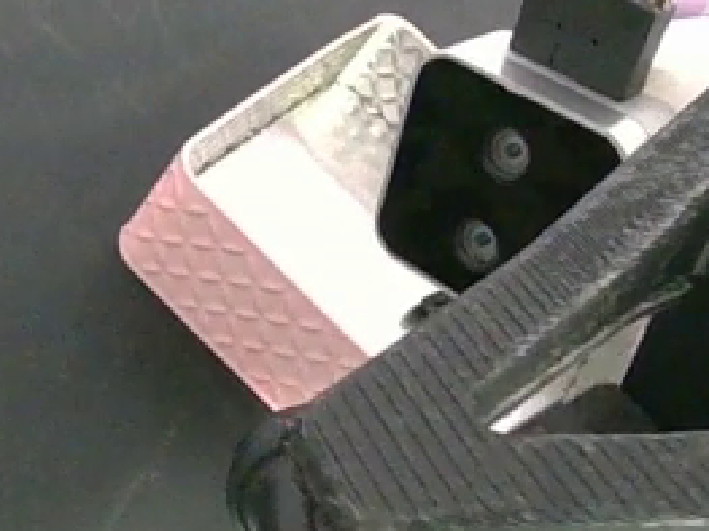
* **depth to the surface at x=265, y=467:** 10.7 centimetres.
* **line length the surface at x=219, y=432 to the surface at x=268, y=316:** 4.1 centimetres.
* **direct distance the surface at x=152, y=316–the surface at x=702, y=510:** 28.9 centimetres.
* **the surface at x=702, y=510 depth estimate:** 8.4 centimetres.
* **more distant of the surface at x=152, y=316 / the surface at x=559, y=33:** The surface at x=152, y=316.
* **the surface at x=219, y=432 z-depth:** 34.5 centimetres.
* **farther-by the surface at x=268, y=316 vs the surface at x=540, y=6:** 16.6 centimetres.
* **Distance (the surface at x=559, y=33, the surface at x=265, y=467):** 10.0 centimetres.
